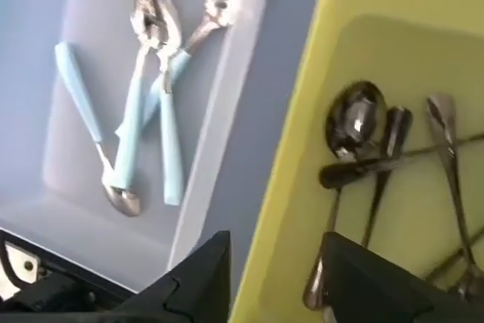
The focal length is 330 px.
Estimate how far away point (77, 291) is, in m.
0.292
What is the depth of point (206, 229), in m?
0.282
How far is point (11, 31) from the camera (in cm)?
29.4
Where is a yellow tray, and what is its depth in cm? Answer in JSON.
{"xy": [476, 49], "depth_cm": 20.4}
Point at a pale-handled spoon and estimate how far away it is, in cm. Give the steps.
Pixel: (125, 201)
Endpoints: (56, 46), (130, 215)
Apparent span = √((130 − 56)² + (215 − 46)²) = 184 px
Physical span ≈ 15.6 cm
Depth = focal length × physical span / apparent span = 330 × 15.6 / 184 = 28.0 cm
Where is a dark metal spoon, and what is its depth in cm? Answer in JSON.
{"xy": [478, 288], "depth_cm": 22.4}
